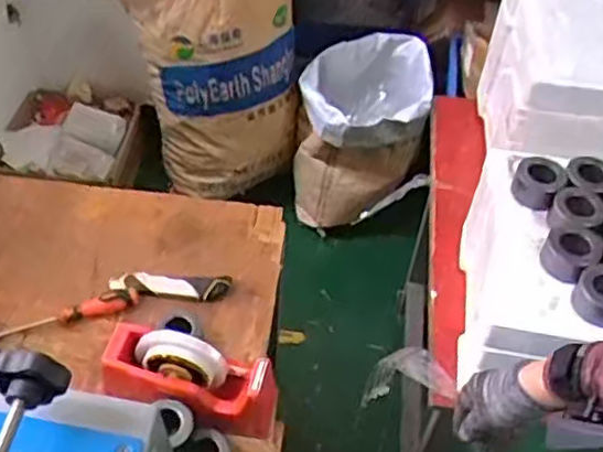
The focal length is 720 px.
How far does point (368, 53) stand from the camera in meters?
1.775

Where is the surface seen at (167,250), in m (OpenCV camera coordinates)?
(-0.187, 0.034, 1.004)

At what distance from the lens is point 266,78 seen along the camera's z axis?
1655 millimetres

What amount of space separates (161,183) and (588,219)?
1.228 metres

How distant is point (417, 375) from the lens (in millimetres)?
903

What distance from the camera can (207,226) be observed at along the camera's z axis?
3.408 ft

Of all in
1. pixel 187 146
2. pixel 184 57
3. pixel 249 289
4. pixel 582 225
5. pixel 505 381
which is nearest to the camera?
pixel 505 381

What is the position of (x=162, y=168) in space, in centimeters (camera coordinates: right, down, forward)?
(-34.9, -14.6, 181.6)

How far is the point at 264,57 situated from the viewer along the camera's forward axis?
1642mm

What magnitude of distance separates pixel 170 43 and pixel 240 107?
0.225 m

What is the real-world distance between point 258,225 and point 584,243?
1.519ft

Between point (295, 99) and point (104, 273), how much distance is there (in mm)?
903

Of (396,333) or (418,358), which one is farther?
(396,333)

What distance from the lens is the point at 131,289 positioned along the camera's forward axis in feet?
3.172

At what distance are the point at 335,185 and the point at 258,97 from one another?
12.05 inches

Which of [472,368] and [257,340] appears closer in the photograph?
[472,368]

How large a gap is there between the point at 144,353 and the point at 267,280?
0.244 meters

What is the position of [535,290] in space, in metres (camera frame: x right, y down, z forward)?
(0.261, 0.072, 0.802)

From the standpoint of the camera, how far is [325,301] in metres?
1.699

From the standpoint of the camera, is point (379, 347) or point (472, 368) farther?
point (379, 347)

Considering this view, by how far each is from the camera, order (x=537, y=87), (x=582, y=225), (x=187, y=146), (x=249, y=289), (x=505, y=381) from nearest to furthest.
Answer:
(x=505, y=381) < (x=582, y=225) < (x=537, y=87) < (x=249, y=289) < (x=187, y=146)

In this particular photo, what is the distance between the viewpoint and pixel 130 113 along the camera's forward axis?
182.0 centimetres

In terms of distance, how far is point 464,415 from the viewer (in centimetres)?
74.2
